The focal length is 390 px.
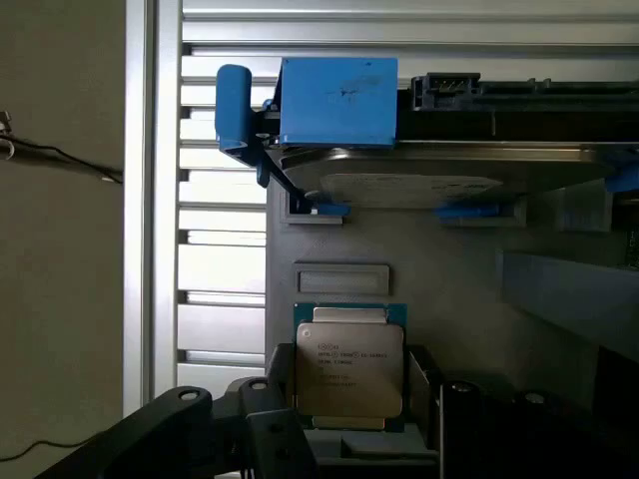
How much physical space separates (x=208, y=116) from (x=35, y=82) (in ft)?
3.954

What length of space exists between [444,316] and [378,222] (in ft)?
0.228

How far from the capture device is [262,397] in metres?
0.097

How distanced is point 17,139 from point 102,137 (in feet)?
2.430

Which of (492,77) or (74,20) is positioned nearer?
(492,77)

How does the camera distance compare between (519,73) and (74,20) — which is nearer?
(519,73)

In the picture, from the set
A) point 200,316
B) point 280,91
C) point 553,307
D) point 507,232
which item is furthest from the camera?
point 200,316

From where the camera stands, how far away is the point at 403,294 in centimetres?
23.7

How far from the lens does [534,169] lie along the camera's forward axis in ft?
0.335

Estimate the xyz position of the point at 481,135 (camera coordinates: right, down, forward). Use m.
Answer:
(0.037, -0.025, 0.089)

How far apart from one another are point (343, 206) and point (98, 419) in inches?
49.10

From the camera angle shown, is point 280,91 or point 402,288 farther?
point 402,288

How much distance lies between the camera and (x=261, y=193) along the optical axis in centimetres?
24.5

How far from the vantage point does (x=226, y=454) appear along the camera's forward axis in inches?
3.82

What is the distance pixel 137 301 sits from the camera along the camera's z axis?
249 mm

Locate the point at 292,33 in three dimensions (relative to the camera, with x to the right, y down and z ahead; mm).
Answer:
(-17, -130, 240)

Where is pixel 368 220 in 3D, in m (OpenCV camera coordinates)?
(0.030, -0.014, 0.236)

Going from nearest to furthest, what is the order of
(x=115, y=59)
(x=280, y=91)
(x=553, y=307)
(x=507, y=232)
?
(x=280, y=91) → (x=553, y=307) → (x=507, y=232) → (x=115, y=59)

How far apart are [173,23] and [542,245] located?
26.2cm

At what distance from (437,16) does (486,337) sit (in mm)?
196

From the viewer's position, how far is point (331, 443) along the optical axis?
236 millimetres

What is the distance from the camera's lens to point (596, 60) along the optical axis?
23.0 cm

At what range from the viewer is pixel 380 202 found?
19.5 cm
